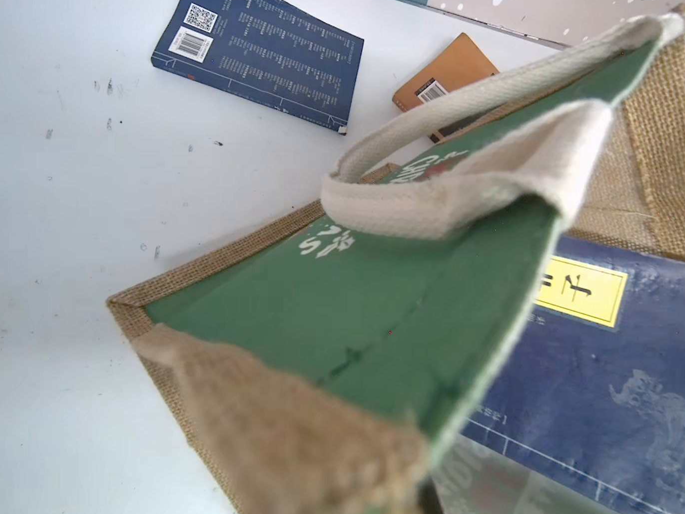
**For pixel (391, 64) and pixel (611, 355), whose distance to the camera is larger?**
pixel (391, 64)

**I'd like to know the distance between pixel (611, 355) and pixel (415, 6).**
roughly 550 millimeters

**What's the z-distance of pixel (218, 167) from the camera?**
roughly 330 millimeters

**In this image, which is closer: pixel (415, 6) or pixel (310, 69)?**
pixel (310, 69)

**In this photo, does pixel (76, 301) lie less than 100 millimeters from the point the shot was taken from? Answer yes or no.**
no

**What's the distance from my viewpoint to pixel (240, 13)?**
roughly 380 millimeters

